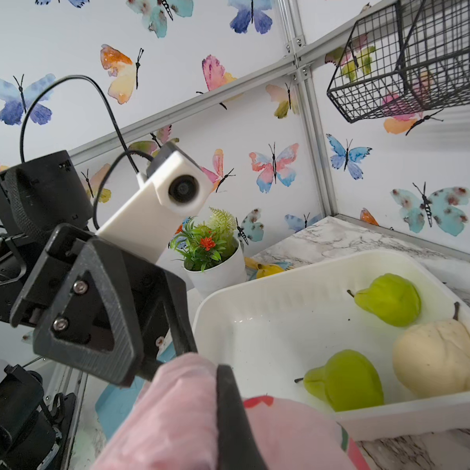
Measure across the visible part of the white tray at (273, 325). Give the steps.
Physical size ≈ 25.0 cm
Edge pixels: (344, 257), (366, 439)
Size in pixels = √((366 - 344)² + (439 - 257)²) = 183 px
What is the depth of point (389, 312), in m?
0.371
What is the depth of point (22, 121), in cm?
56.9
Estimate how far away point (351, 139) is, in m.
0.623
